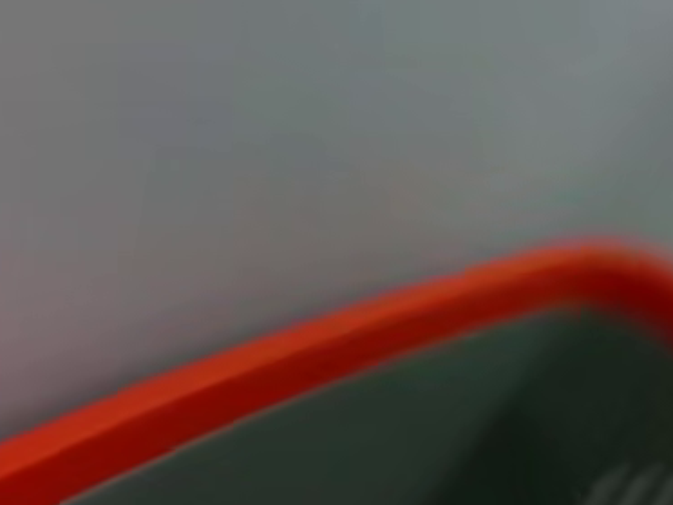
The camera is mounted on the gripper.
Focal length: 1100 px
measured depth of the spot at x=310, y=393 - 31.7 centimetres.
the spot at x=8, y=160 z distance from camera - 24.6 centimetres.
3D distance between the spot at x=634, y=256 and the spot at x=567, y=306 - 2.8 centimetres.
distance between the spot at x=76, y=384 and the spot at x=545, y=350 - 16.8 centimetres.
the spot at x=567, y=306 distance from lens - 38.2 centimetres.
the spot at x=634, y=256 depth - 37.9 centimetres.
